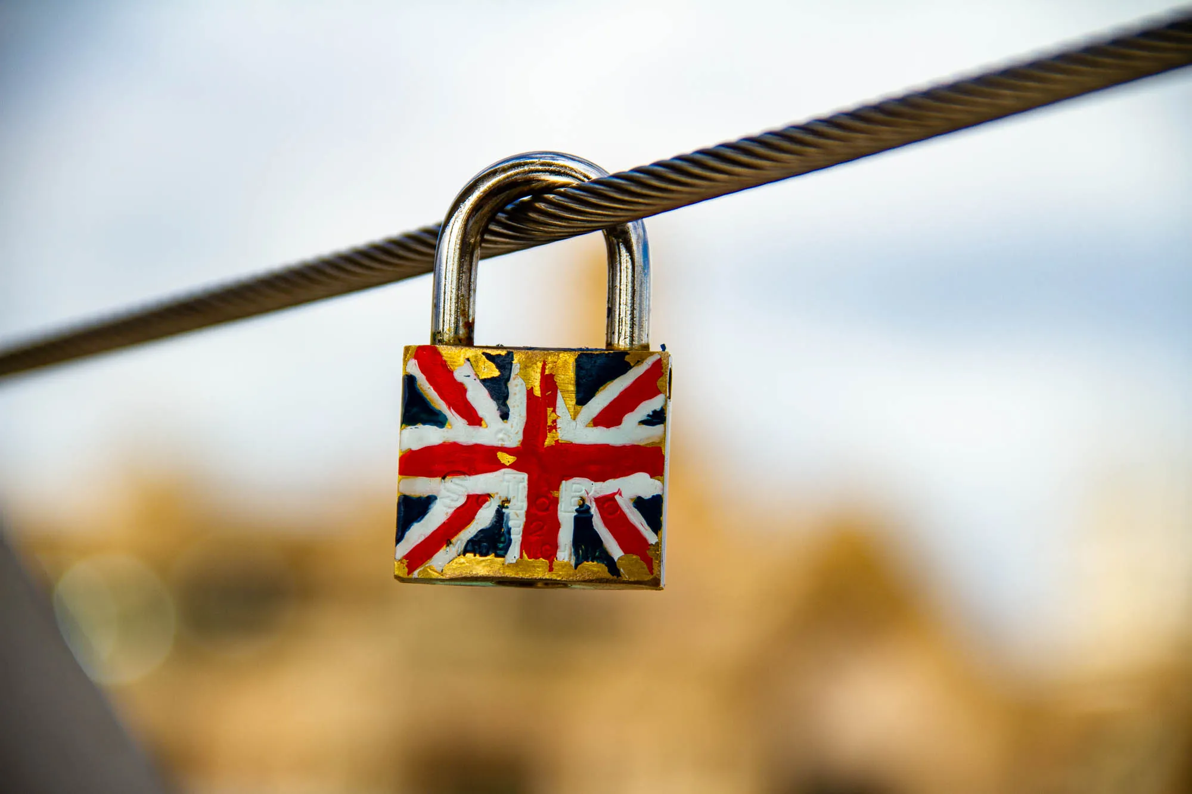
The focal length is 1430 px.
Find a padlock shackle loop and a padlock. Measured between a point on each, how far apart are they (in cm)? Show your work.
Padlock shackle loop: pixel (502, 197), depth: about 21.6 cm
Padlock: pixel (534, 421), depth: about 21.0 cm
Offset in the image plane: about 3.4 cm
Depth offset = 21.6 - 21.0 = 0.6 cm
Distance = sqrt(offset in the image plane^2 + depth offset^2) = sqrt(3.4^2 + 0.6^2) = 3.5 cm
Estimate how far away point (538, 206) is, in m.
0.210
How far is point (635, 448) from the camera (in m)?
0.208
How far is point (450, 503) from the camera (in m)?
0.209
